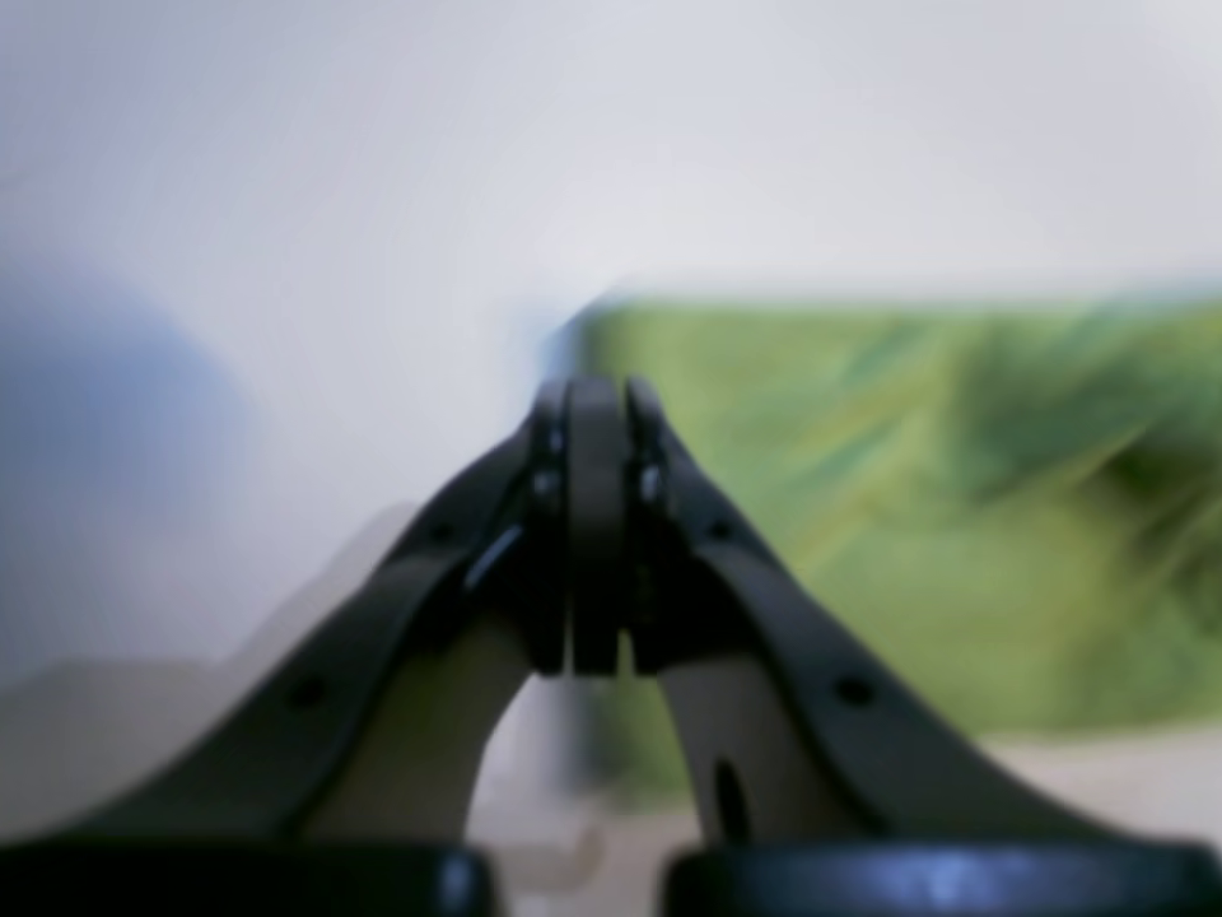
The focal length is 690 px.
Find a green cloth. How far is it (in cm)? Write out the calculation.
Position in the image: (1064, 488)
Opposite edges: (984, 308), (992, 734)
Size in the image = √((992 - 984)² + (734 - 308)²) = 426 px
True size ≈ 13.6 cm
Distance from the camera = focal length · true size / size in the image = 690 · 13.6 / 426 = 22.0 cm
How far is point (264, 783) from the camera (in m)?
0.053
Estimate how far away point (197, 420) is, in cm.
17.7
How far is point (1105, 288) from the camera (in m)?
0.233
